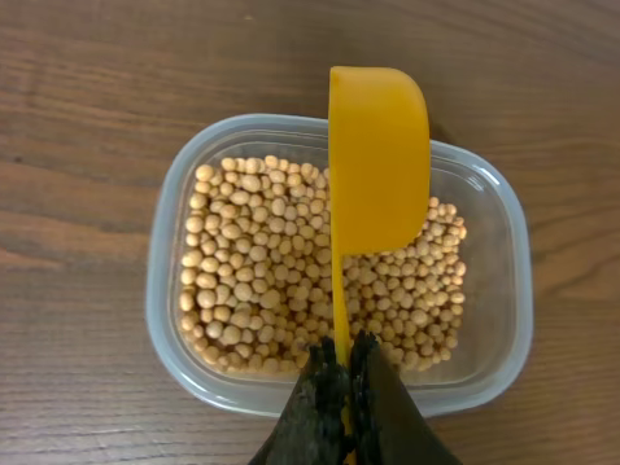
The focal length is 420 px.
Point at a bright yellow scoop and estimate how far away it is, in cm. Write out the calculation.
Pixel: (380, 139)
Endpoints: (331, 216), (424, 216)
Size in pixels = 424 - 331 = 93 px
Real size ≈ 2.7 cm
Distance from the camera = focal length · real size / size in pixels = 420 · 2.7 / 93 = 12.2 cm
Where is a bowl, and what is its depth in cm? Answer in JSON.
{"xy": [466, 380], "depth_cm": 18.0}
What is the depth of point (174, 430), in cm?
20.3
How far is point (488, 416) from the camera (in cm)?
24.7
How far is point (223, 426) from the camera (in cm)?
20.9
